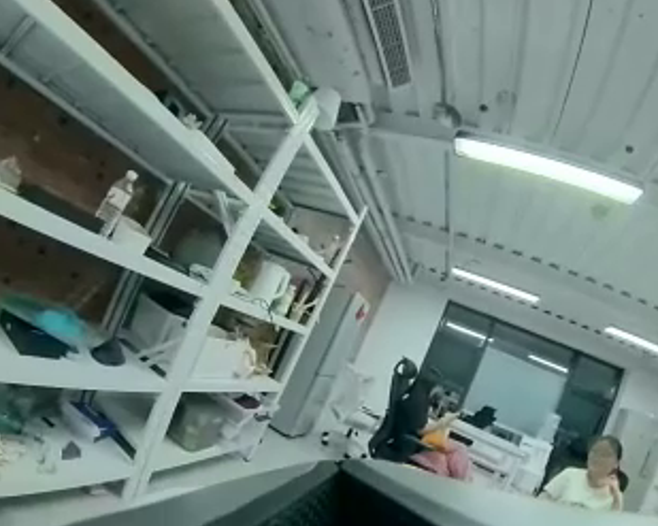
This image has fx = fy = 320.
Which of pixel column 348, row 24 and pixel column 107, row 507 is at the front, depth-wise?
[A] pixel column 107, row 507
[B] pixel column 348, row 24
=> A
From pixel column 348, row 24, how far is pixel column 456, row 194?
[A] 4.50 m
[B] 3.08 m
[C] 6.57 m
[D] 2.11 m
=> D
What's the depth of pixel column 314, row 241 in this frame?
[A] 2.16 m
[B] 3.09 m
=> B
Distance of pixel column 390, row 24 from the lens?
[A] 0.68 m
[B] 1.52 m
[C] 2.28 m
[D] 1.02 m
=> B
